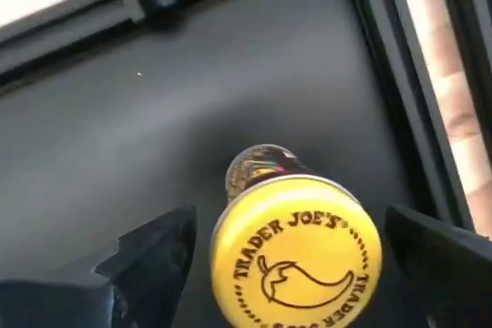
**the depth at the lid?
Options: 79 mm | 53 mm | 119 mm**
79 mm

